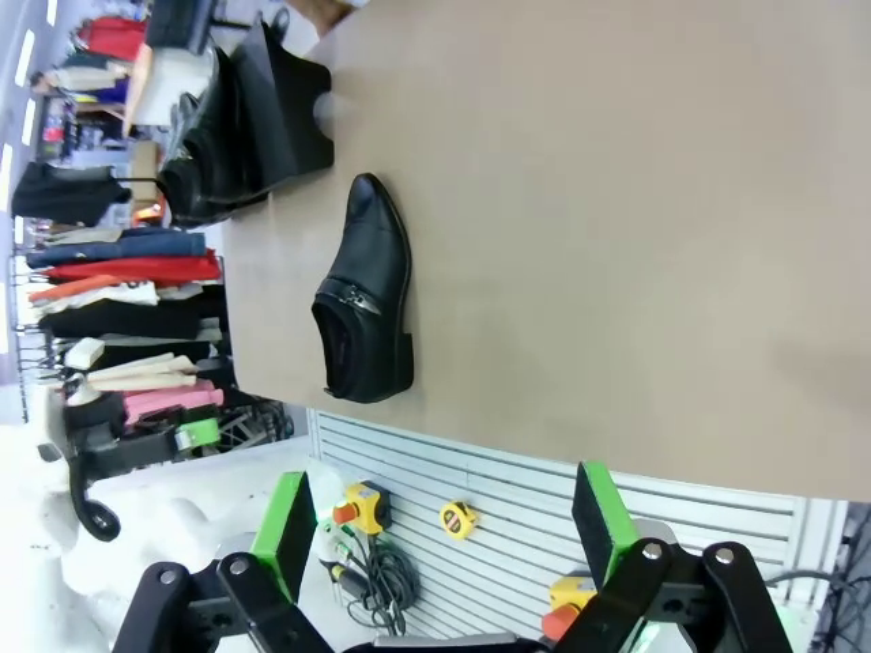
**If objects in the photo were listed from top to bottom, which of the yellow tape measure or the black shoe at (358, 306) would come later?**
the yellow tape measure

**If the photo is revealed on screen with a downward wipe, which of the black shoe or the yellow tape measure shows up first?**
the black shoe

